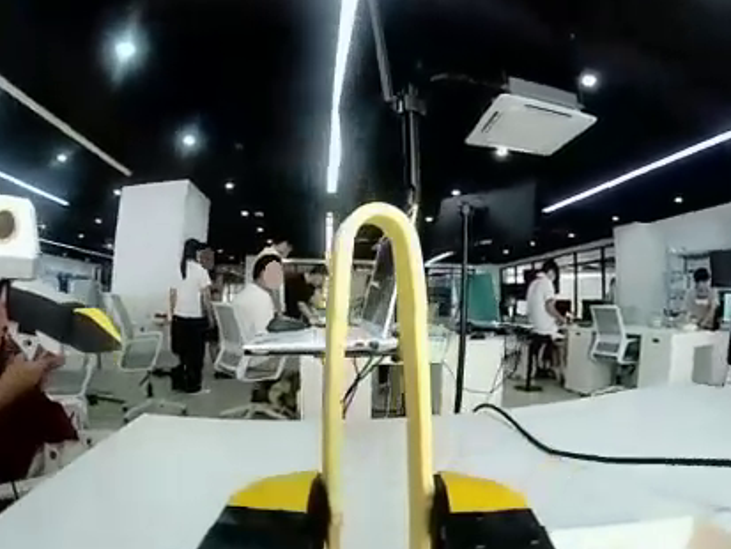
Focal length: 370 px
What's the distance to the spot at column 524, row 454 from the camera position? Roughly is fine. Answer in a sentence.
The spot at column 524, row 454 lies at roughly 38 cm from the camera.

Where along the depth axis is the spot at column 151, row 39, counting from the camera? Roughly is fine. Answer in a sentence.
In camera coordinates, the spot at column 151, row 39 has a depth of 214 cm.

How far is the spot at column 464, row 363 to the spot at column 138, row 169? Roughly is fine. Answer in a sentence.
The distance separating the spot at column 464, row 363 and the spot at column 138, row 169 is roughly 481 cm.

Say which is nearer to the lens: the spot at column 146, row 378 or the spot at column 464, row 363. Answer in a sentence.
Comparing how far the spot at column 146, row 378 and the spot at column 464, row 363 are from the camera, the nearer is the spot at column 464, row 363.

